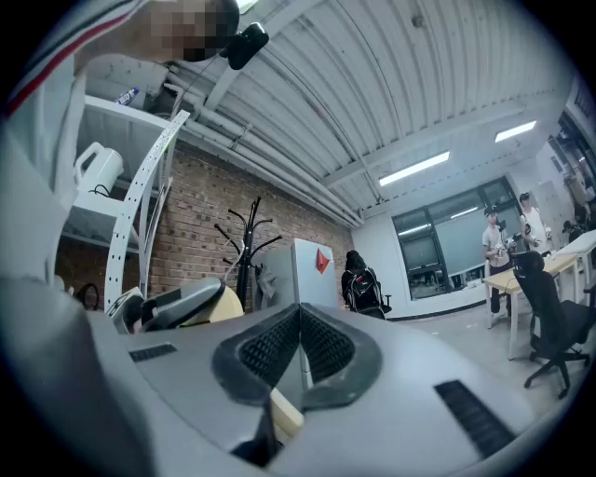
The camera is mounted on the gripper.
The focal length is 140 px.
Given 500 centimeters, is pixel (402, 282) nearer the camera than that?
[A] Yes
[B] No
[A]
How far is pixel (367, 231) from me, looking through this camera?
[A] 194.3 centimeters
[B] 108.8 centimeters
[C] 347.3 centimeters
[C]
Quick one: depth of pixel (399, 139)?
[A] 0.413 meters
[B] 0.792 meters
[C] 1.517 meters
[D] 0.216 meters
[C]
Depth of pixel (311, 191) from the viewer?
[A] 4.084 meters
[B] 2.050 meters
[B]
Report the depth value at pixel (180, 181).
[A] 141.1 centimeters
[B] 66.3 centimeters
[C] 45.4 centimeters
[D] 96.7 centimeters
[D]
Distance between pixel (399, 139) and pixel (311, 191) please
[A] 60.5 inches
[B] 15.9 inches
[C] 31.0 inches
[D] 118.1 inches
[A]
